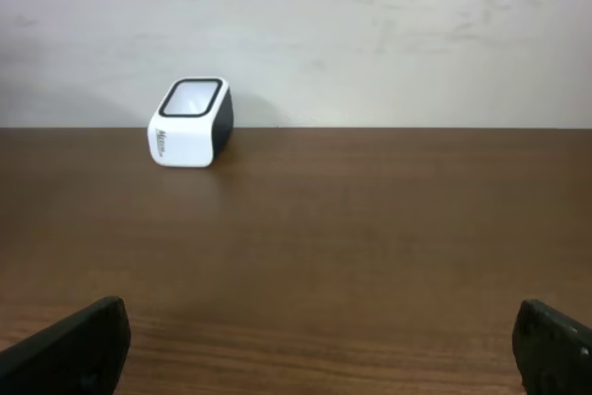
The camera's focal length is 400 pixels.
Let's figure out how wide the white barcode scanner at (190, 126) is. Answer in a sentence.
=> The breadth of the white barcode scanner at (190, 126) is about 11.7 cm.
How far away from the viewer does the white barcode scanner at (190, 126) sit? Answer in a sentence.
=> From where the picture was taken, the white barcode scanner at (190, 126) is about 50.9 cm away.
